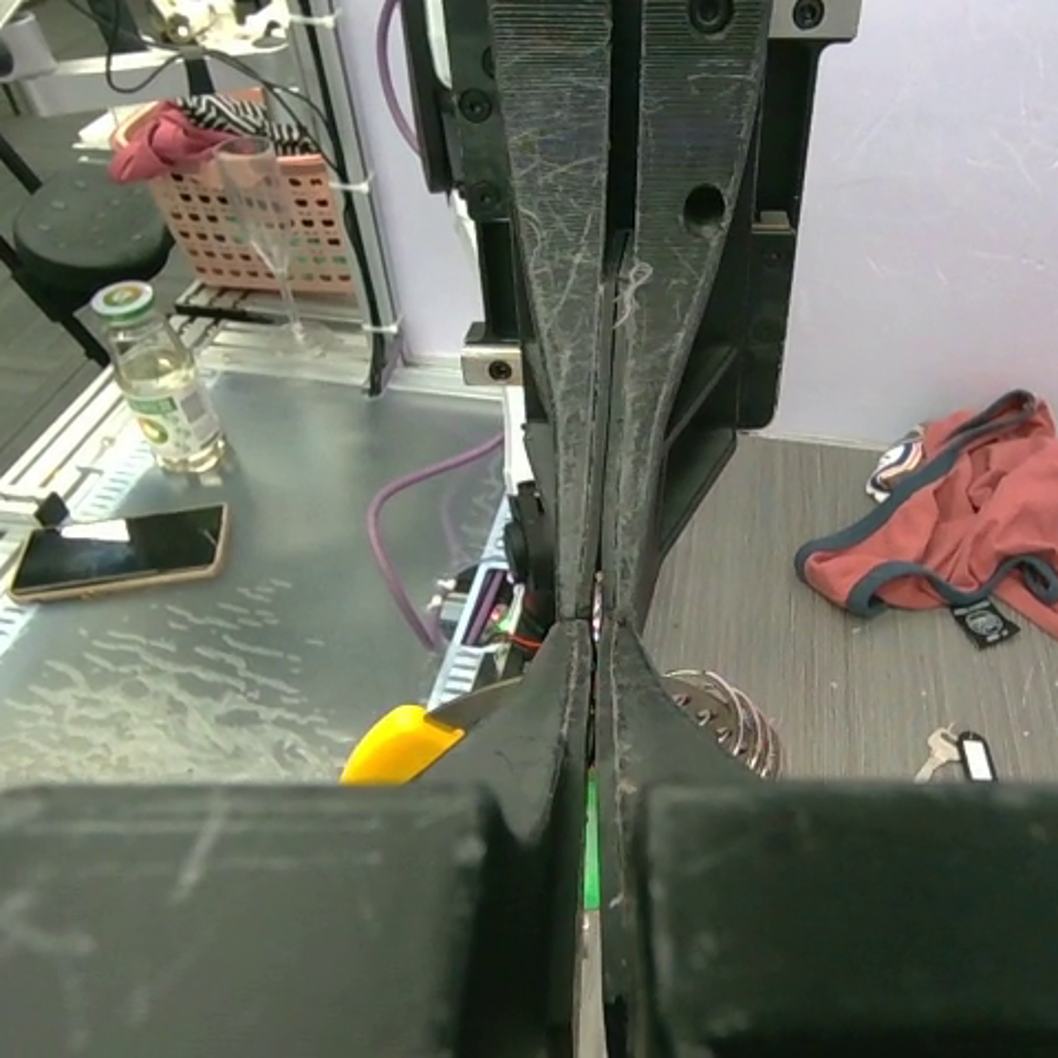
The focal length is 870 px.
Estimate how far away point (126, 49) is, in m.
0.69
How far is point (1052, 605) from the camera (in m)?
0.67
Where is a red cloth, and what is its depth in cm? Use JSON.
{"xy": [166, 142], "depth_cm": 84.7}
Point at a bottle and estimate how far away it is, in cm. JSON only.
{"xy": [157, 373], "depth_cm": 72.6}
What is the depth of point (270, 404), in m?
0.86
